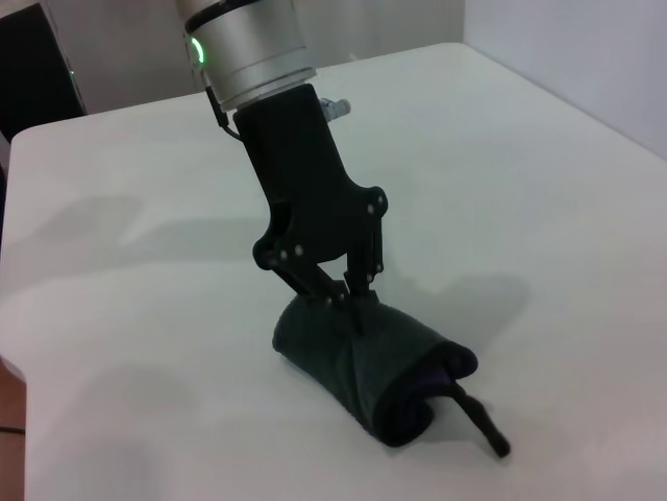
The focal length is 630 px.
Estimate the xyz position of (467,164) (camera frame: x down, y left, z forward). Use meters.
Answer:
(-0.085, -0.123, 0.613)

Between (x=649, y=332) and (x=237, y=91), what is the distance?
0.31 meters

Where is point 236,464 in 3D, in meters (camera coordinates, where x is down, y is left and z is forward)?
(0.123, 0.061, 0.368)

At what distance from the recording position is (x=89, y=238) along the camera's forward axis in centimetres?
55.5

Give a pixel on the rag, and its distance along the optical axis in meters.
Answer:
(366, 359), 0.368 meters

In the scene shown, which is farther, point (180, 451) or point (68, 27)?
point (68, 27)

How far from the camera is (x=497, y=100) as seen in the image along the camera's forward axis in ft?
2.33

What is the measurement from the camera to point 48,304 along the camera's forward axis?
1.606ft

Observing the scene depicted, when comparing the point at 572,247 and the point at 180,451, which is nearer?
the point at 180,451

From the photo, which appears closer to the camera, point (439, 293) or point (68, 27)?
point (439, 293)

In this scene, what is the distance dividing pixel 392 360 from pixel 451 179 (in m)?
0.28

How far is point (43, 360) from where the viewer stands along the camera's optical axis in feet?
1.45

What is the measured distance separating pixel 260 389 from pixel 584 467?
19.8 centimetres

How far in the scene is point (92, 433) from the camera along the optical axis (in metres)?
0.39

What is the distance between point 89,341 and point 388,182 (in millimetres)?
298

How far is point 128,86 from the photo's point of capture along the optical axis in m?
1.74

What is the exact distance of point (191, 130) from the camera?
2.329ft

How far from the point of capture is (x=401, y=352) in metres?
0.36
